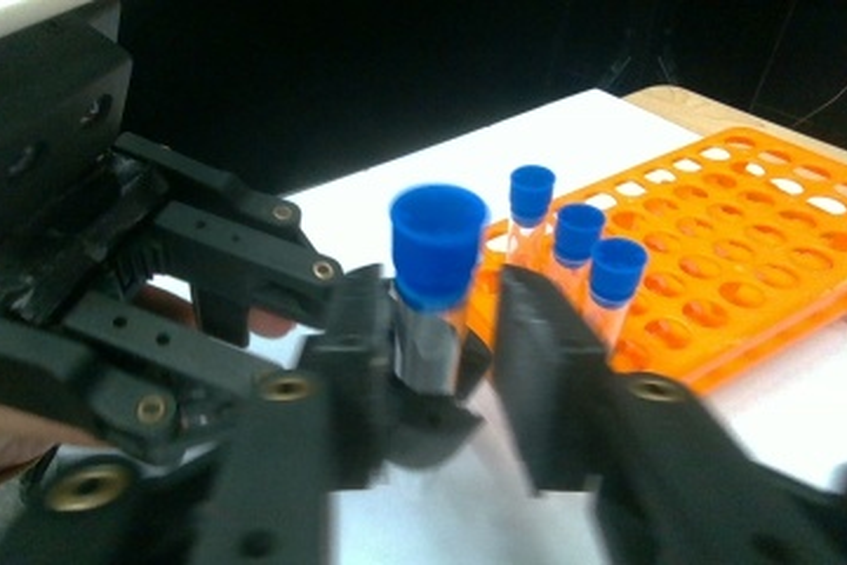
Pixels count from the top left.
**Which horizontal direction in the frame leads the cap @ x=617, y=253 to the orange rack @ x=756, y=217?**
right

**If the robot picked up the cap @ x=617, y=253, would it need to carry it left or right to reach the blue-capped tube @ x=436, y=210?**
left

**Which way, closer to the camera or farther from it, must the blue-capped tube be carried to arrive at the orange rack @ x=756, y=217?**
farther

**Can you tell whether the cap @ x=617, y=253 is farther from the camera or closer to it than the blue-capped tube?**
farther

